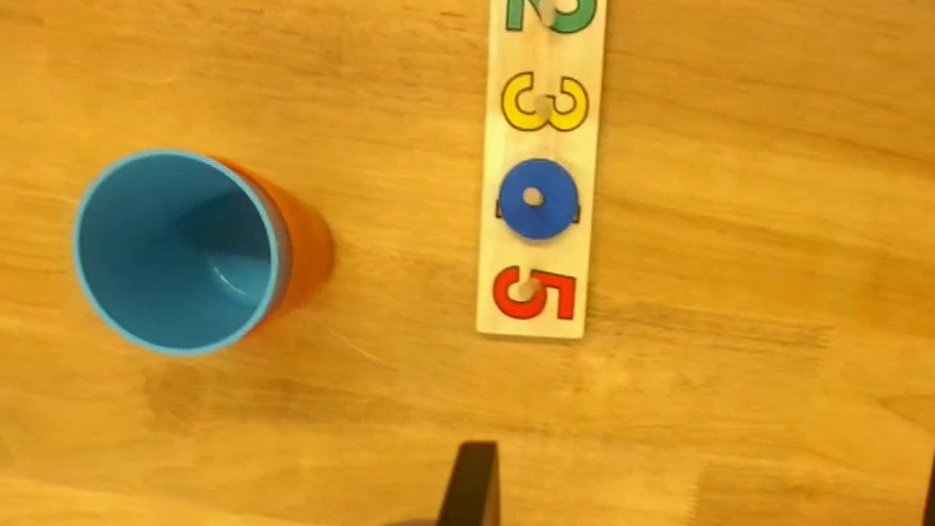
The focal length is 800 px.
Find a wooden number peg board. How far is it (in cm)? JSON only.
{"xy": [536, 246], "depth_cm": 40.1}
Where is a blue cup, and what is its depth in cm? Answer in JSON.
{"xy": [168, 254], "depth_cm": 37.7}
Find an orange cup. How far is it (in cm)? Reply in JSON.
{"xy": [314, 246], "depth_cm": 37.7}
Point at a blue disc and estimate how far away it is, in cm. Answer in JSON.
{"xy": [536, 199], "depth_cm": 38.7}
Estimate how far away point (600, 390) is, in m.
0.422
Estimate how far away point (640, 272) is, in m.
0.410
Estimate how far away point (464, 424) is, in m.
0.427
